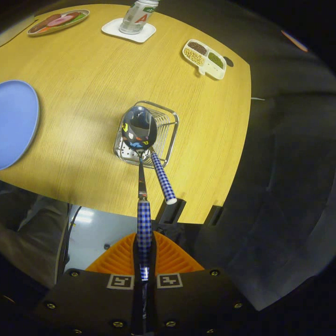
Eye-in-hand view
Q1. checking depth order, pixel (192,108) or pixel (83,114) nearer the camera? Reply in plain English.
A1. Pixel (83,114), it seems.

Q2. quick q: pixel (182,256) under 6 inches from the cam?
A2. Yes

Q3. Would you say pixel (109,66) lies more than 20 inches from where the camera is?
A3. No

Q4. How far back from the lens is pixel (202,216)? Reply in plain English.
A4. Pixel (202,216) sits about 17.1 inches away.

